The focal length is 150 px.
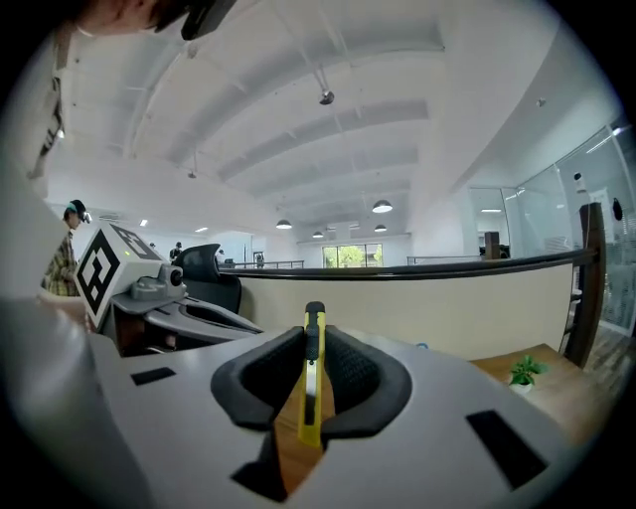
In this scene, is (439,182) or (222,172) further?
(222,172)

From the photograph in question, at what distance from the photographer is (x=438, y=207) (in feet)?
8.899

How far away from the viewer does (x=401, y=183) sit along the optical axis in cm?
403.8

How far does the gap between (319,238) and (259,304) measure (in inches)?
221.08

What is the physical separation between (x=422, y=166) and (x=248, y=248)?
6320mm

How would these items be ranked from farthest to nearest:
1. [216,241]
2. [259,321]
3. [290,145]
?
1. [216,241]
2. [290,145]
3. [259,321]

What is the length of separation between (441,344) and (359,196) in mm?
5194

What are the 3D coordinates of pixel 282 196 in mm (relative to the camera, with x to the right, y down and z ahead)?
(-1181, -2001, 4981)

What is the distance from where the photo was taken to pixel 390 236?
17.728 feet

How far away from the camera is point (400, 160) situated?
318.4cm

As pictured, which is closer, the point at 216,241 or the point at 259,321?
the point at 259,321

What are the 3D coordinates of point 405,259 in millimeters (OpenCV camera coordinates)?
(3311, 232, 5092)

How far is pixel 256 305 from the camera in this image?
62.0 cm

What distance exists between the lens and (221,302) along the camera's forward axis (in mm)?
568

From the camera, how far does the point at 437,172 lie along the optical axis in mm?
2340

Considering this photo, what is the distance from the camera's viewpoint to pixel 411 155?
2959mm

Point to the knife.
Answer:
[311,383]

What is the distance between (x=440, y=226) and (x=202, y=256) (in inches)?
163.20
